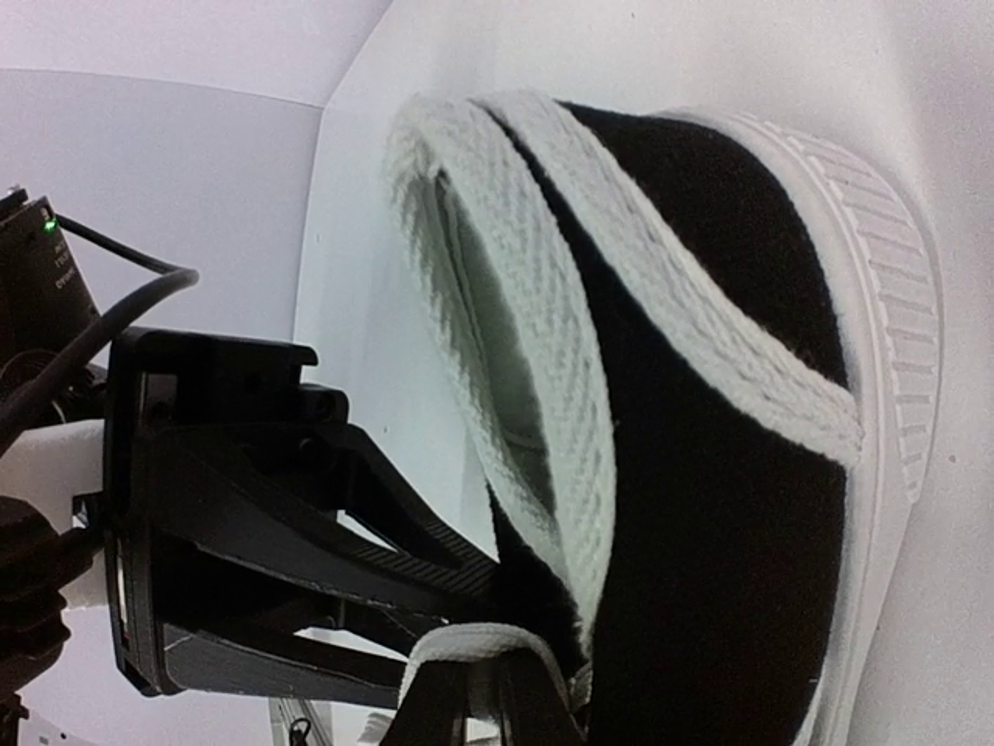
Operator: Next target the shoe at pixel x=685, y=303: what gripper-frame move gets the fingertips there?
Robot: Move 19 millimetres right, 73 millimetres up and 15 millimetres back.
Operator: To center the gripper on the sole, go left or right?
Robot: Going by the photo, right.
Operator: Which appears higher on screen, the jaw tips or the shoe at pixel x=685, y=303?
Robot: The shoe at pixel x=685, y=303 is higher in the picture.
